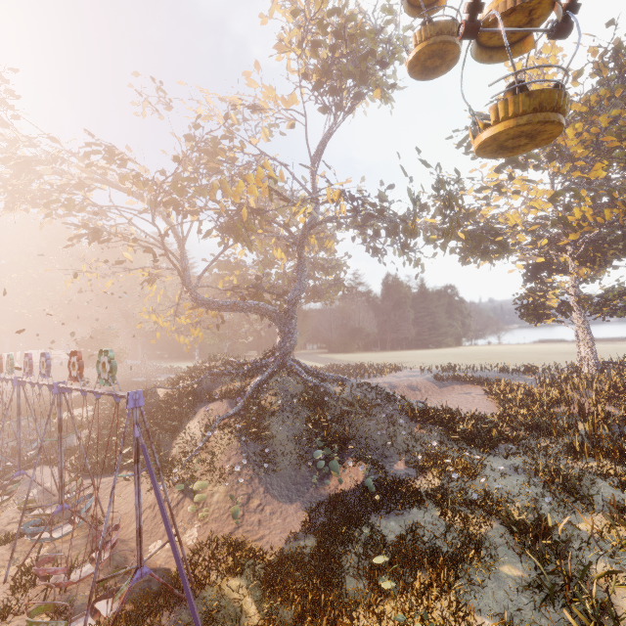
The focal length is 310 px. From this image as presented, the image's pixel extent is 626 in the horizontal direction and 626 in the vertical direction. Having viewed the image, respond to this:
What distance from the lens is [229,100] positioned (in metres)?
23.3

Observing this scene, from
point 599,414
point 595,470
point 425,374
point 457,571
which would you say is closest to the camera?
point 457,571

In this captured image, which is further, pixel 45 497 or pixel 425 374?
pixel 425 374

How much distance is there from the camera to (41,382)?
12.9m

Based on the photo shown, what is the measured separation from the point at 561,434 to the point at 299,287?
63.3 feet

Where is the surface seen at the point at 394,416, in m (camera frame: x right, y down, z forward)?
(5.17, 6.53, 19.81)

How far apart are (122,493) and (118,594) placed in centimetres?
911

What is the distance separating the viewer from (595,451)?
14000 millimetres

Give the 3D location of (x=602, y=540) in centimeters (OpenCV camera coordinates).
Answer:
(869, 683, 941)

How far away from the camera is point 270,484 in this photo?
50.0ft

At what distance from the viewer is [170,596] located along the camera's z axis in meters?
8.90

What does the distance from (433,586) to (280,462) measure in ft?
30.9

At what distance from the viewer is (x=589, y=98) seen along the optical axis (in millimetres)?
25547

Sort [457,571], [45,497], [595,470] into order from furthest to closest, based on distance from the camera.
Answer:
[45,497], [595,470], [457,571]

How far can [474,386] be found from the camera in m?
34.4

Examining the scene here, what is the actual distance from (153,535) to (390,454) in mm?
11825

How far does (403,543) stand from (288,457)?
7.47 meters

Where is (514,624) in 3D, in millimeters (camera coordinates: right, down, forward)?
(4699, 7282, 7316)

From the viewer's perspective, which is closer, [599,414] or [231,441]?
[231,441]

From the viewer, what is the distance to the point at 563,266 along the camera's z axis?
97.4ft

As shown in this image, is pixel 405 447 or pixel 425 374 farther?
pixel 425 374

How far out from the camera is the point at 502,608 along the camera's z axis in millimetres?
7746

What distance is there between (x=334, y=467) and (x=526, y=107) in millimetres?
13634
